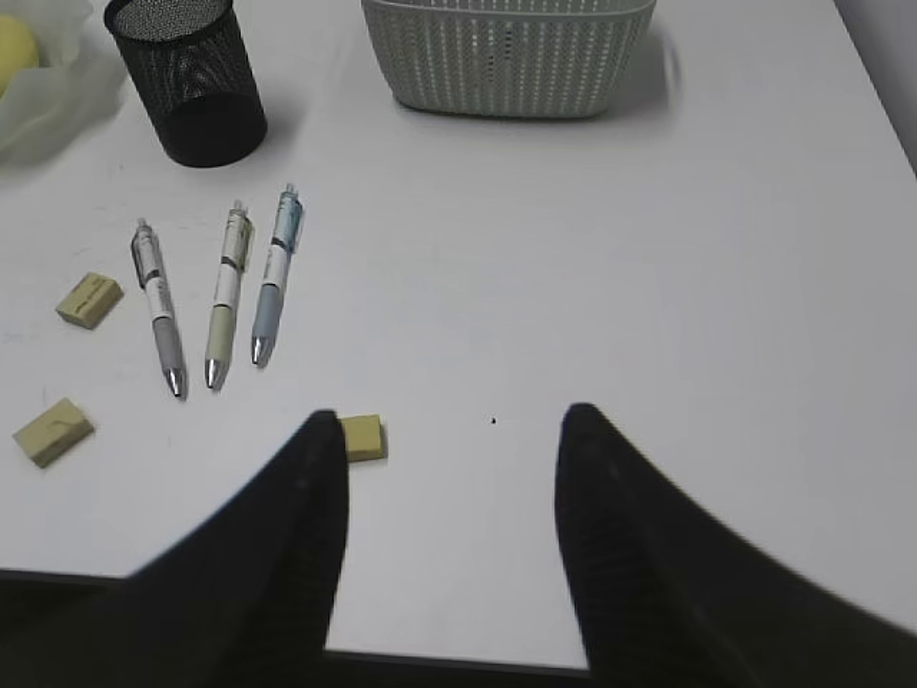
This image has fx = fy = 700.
<question>Is the gripper lined up with the basket at (502, 59) to within 4 cm?</question>
<answer>Nope</answer>
<question>remaining end effector advance to the pens at (227, 287) in centimeters?</question>
<answer>30.5</answer>
<question>Report the horizontal and vertical correction that brings the gripper in line with the pen holder at (188, 79). I need it in centimeters. Count right and up as positive.</question>
<answer>(-16.4, 2.4)</answer>
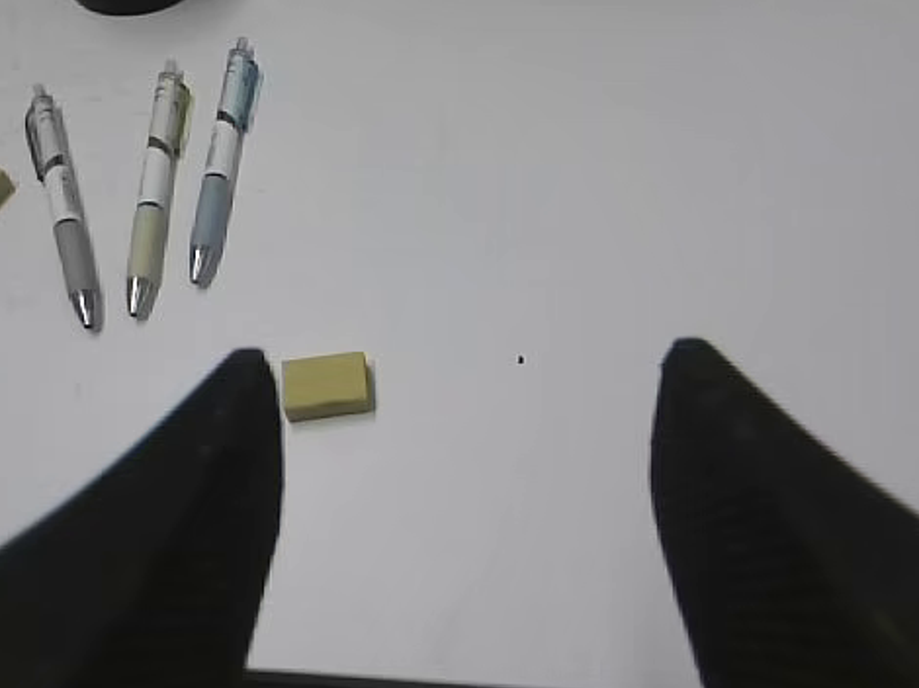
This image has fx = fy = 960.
<question>remaining end effector advance to the eraser at (325, 386) in centimeters?</question>
<answer>20.4</answer>
